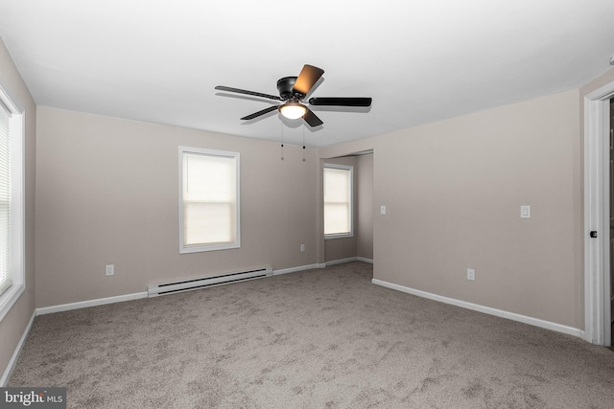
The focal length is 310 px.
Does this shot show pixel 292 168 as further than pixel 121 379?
Yes

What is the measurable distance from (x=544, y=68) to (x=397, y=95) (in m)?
1.16

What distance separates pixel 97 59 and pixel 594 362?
4.49 metres

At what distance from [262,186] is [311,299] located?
212cm

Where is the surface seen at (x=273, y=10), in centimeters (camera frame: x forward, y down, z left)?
(174, -110, 19)

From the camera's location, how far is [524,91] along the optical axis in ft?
9.64

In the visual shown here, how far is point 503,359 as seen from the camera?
8.03ft

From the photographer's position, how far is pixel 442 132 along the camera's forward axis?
12.9 ft

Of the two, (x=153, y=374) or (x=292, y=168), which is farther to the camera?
(x=292, y=168)

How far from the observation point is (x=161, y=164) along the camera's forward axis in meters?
4.22

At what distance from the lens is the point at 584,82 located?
274 centimetres

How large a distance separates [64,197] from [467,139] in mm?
4759

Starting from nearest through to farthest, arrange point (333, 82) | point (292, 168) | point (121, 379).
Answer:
point (121, 379) < point (333, 82) < point (292, 168)

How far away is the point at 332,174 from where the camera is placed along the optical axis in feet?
21.0

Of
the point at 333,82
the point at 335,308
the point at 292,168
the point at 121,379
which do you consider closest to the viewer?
the point at 121,379

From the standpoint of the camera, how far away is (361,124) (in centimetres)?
416

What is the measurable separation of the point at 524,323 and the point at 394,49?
302 centimetres

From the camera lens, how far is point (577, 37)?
2.01 meters

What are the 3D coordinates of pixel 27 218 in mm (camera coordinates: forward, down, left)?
(2928, 137, 2655)

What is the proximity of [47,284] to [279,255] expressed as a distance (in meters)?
3.12

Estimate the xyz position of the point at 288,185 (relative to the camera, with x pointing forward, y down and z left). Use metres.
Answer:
(5.52, -0.34, 0.33)

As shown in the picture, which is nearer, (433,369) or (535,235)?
(433,369)

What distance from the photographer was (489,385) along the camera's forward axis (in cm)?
210
